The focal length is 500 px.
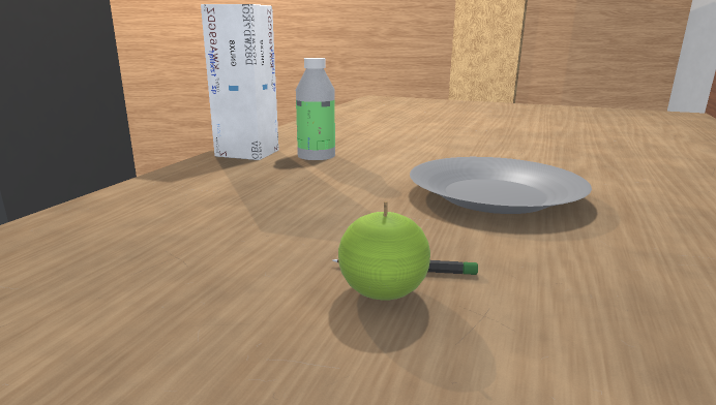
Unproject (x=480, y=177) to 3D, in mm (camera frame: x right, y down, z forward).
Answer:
(154, -32, 633)

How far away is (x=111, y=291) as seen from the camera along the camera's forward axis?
0.358 metres

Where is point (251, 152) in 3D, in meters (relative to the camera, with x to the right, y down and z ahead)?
(-0.153, -0.072, 0.723)

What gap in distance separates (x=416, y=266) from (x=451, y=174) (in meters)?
0.321

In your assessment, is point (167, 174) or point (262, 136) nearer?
point (167, 174)

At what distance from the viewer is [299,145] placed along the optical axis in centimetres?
73.3

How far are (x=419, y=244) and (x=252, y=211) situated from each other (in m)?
0.243

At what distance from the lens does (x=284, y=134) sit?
0.900 metres

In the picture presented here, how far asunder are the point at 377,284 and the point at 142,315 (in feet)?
0.517

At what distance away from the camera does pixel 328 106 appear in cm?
71.1

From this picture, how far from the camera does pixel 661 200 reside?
569 millimetres

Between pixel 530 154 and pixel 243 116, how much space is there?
0.433 m

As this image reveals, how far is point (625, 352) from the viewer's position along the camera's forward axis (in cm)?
29.8

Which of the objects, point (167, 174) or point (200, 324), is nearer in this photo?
point (200, 324)

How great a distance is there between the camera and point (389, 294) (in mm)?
333

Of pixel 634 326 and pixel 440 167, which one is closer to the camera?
pixel 634 326

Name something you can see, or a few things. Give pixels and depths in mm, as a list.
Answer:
- bottle (316, 113): 706 mm
- box (241, 80): 692 mm
- plate (500, 184): 609 mm

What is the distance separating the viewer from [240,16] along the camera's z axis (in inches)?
26.16
